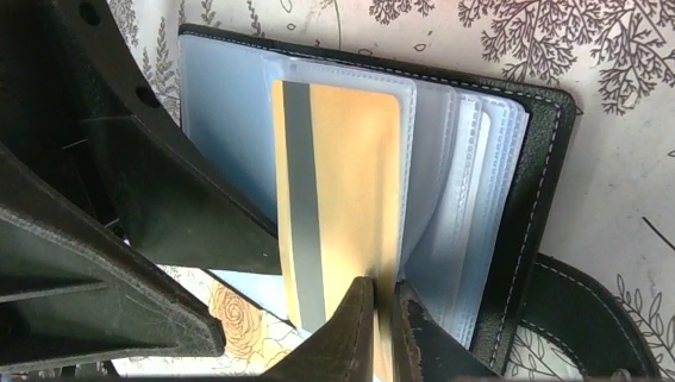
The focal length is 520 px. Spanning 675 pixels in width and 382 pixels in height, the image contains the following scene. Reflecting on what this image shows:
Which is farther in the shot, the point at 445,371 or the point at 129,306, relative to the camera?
the point at 129,306

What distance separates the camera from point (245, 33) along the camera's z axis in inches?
8.28

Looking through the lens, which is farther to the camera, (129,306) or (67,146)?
(67,146)

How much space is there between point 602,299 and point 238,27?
167mm

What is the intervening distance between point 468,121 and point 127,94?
0.383 feet

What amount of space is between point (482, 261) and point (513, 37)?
0.197ft

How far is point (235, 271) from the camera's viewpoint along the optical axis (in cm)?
20.6

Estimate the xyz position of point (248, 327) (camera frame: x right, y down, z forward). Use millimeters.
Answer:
(-38, 59, 221)

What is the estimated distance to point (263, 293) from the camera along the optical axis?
0.640 feet

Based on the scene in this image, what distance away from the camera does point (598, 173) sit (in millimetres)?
121

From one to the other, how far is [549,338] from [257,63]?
0.423 feet

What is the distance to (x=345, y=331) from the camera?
0.323 ft

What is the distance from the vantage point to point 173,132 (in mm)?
186

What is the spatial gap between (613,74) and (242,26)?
14.3 cm

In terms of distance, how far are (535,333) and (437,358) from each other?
0.205 feet

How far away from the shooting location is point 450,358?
0.272ft

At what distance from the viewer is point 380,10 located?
0.165 metres

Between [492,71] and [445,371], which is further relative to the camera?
[492,71]

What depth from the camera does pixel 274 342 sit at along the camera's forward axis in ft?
0.690

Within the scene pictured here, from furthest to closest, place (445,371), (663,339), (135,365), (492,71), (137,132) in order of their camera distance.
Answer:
(135,365) → (137,132) → (492,71) → (663,339) → (445,371)

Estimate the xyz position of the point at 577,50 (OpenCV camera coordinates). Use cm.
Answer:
(5.9, -3.5, 12.4)

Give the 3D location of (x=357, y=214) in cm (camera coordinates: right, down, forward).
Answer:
(0.6, 0.7, 14.6)

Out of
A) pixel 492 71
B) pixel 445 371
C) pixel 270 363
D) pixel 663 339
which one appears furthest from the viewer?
pixel 270 363
